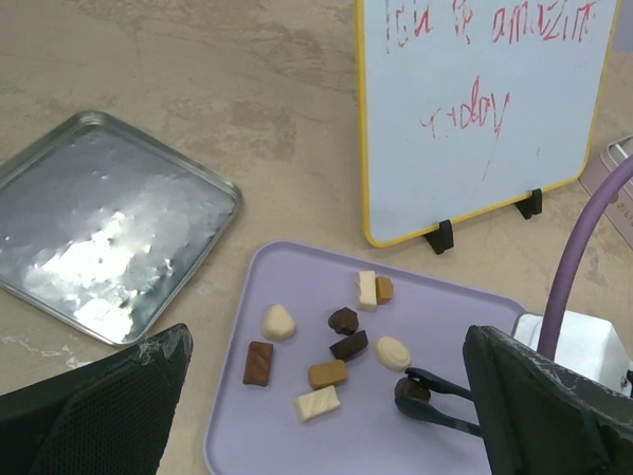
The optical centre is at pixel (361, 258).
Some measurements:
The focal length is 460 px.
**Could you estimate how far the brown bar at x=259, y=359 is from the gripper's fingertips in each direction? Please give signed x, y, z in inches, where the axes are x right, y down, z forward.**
(-3.0, 2.3, 9.2)

